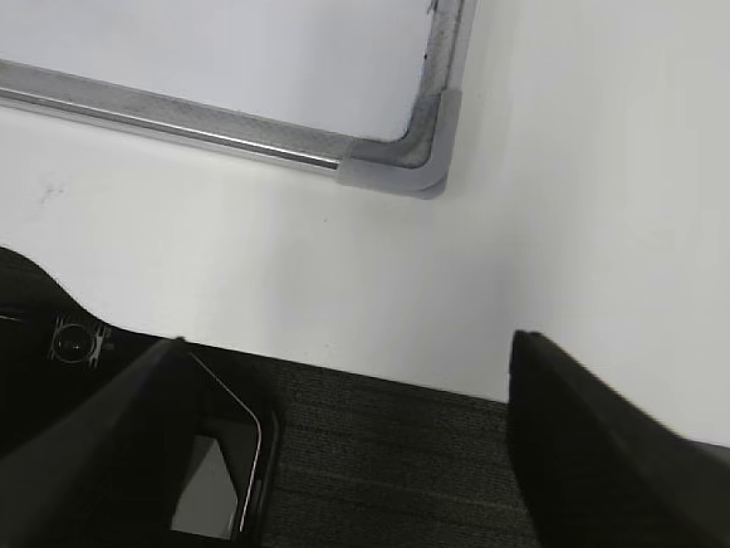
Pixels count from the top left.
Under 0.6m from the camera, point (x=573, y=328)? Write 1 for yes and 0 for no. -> 1
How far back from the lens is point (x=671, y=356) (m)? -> Approx. 0.272m
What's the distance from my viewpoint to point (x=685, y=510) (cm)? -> Approx. 6.8cm
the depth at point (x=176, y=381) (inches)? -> Approx. 4.2in
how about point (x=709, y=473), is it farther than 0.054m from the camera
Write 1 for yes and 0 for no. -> 1
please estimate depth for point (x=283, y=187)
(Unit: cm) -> Approx. 26.3cm
